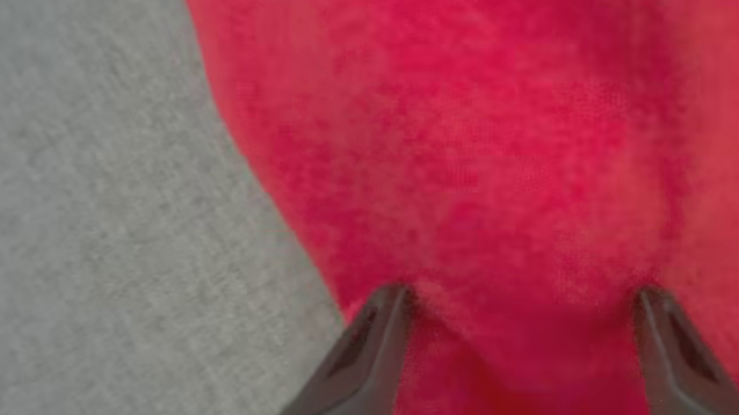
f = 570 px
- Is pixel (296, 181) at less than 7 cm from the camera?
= No
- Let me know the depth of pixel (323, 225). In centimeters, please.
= 11.3
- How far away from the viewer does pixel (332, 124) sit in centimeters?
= 10.9
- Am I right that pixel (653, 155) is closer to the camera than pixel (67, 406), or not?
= Yes
